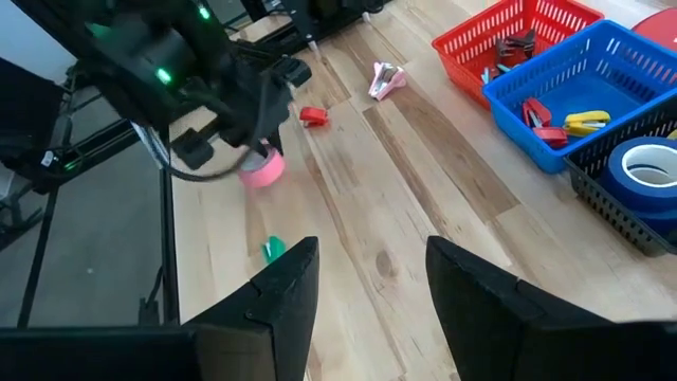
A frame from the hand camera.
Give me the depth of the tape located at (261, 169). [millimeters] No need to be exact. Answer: 455
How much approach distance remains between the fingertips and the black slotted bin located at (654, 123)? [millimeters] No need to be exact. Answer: 222
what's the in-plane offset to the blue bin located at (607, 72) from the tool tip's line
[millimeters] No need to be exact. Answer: right by 283, then up by 45
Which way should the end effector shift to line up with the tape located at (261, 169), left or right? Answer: left
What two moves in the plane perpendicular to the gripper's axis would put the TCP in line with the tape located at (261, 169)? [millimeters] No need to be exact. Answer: left by 124, then down by 80
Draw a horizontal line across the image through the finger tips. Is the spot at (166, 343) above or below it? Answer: below
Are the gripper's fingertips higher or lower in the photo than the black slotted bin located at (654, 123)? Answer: lower
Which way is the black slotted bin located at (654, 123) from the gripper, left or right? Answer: right
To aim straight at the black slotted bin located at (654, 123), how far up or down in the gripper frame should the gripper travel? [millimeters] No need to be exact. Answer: up by 3
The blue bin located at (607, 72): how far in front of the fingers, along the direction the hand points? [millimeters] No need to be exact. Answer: 308
